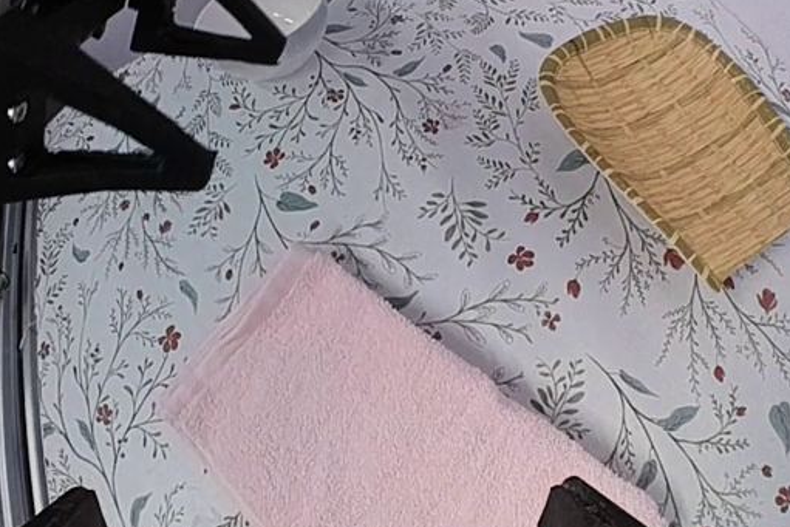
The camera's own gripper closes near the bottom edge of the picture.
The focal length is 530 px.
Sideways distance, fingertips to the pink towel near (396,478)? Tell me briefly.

4.4 cm right.

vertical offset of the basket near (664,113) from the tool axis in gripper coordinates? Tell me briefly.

It's 4.0 cm up.

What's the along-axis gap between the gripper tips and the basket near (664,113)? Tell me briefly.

That'd be 27.6 cm.

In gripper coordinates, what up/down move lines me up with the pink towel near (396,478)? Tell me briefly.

Go 14.9 cm down.

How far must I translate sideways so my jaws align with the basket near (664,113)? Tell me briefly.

Just about 25.9 cm right.

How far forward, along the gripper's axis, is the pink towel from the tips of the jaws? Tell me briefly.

Estimated 13.5 cm.

